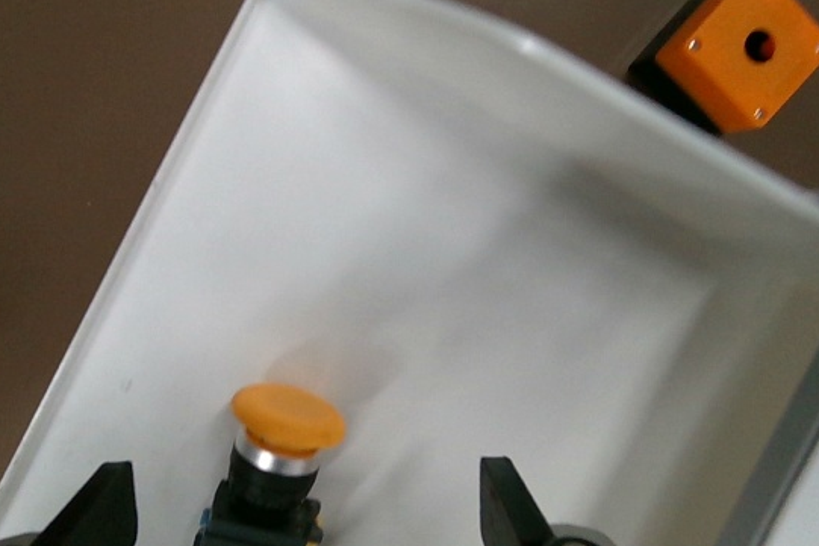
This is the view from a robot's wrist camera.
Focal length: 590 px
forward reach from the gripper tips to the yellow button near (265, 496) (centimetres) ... 4.2
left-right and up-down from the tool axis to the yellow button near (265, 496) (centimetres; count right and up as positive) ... -1.8, -3.1
